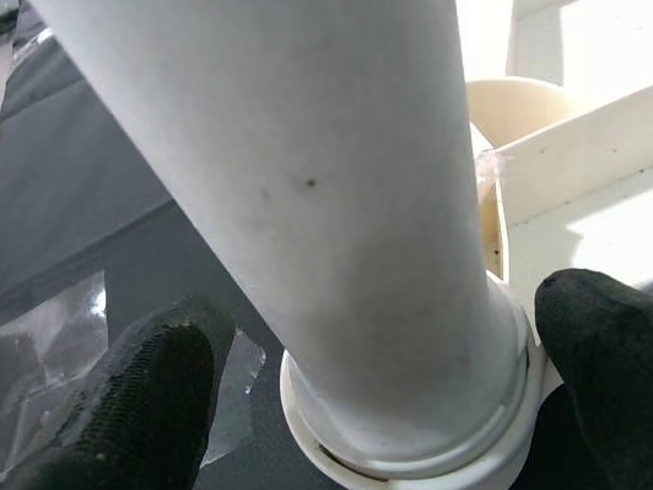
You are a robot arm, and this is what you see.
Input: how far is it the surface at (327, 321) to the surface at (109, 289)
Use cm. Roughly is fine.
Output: 24 centimeters
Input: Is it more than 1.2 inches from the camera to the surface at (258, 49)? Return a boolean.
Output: true
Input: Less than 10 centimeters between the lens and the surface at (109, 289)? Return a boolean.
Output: false
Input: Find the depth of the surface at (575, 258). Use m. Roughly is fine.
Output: 0.16 meters
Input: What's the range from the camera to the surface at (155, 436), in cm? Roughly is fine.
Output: 7 centimeters
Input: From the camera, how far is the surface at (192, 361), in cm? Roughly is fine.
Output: 8 centimeters
